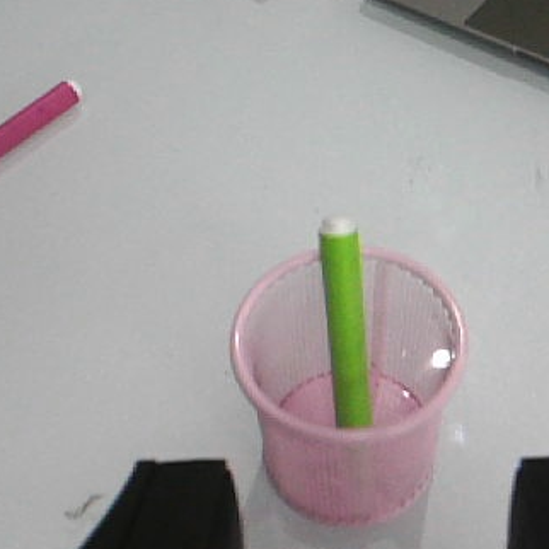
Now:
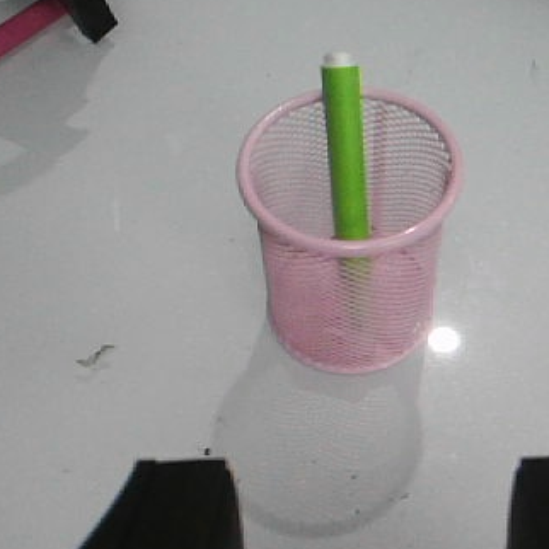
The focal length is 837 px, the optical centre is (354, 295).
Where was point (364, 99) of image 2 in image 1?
[364, 259]
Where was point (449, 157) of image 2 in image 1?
[452, 324]
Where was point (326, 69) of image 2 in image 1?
[324, 235]
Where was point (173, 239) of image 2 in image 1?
[164, 374]
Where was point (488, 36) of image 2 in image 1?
[492, 141]
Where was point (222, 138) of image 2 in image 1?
[217, 258]
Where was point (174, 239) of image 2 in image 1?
[166, 374]
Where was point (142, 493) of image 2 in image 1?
on the gripper
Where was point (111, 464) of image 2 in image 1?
out of view
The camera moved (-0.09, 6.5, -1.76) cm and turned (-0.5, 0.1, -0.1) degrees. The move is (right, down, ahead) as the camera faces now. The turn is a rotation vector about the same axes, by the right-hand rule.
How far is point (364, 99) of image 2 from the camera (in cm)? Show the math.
In image 1: (364, 259)
Lens distortion: small
Without the rotation = (364, 259) rotated by (0.5, -0.1, 0.1) degrees = (363, 252)
Parallax in y = 252 - 99 = 153 px
Pixels from centre = 252 - 295 = -43 px
Depth = (focal length * move down - pixels from centre * move ahead) / parallax = (837 * 6.5 - (-43) * (-1.76)) / 153 = (5440.5 - 75.68) / 153 = 5364.82 / 153 = 35.1 cm
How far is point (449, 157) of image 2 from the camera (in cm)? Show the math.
In image 1: (452, 324)
Lens distortion: small
Without the rotation = (452, 324) rotated by (0.5, -0.1, 0.1) degrees = (450, 317)
Parallax in y = 317 - 157 = 160 px
Pixels from centre = 317 - 295 = 22 px
Depth = (focal length * move down - pixels from centre * move ahead) / parallax = (837 * 6.5 - 22 * (-1.76)) / 160 = (5440.5 - (-38.72)) / 160 = 5479.22 / 160 = 34.2 cm
